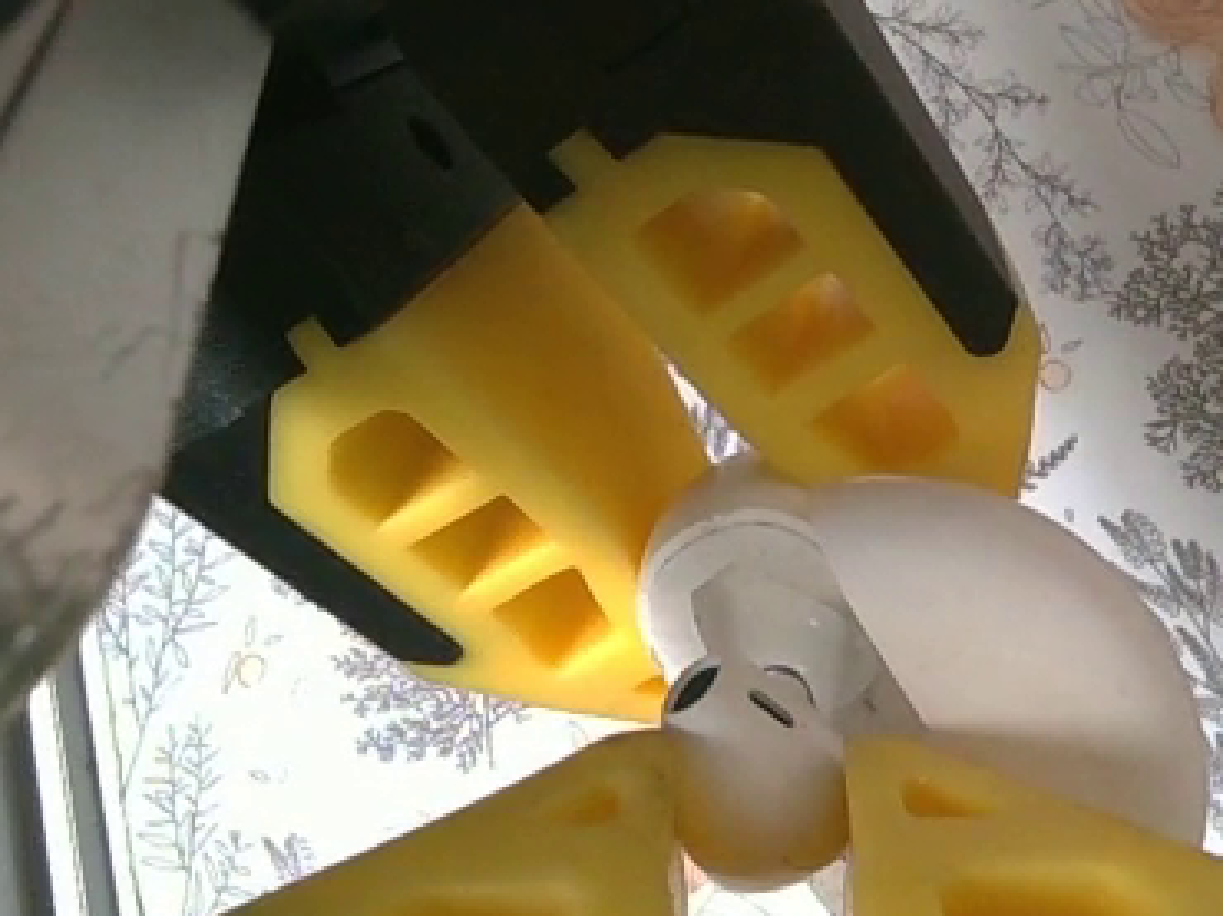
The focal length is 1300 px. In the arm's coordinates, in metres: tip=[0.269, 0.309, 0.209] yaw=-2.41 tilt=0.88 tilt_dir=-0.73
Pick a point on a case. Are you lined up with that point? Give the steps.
Case: at (785, 553)
Spot straight below the gripper: (759, 801)
Gap right in the image ~ 0.001 m
Gap up in the image ~ 0.019 m
Image right, in the arm's axes = (cos(yaw), sin(yaw)) = (cos(-2.41), sin(-2.41)) = (-0.744, -0.668)
Image up, in the arm's axes = (-sin(yaw), cos(yaw)) = (0.668, -0.744)
Move = gap right * image right + gap up * image up = 0.001 * (-0.744, -0.668) + 0.019 * (0.668, -0.744) = (0.012, -0.015) m
New position = tip + move = (0.269, 0.309) + (0.012, -0.015) = (0.281, 0.294) m
Length of the move = sqrt(0.012**2 + (-0.015)**2) = 0.019 m
Lined up (within 0.02 m)? 0.019 < 0.02, so yes
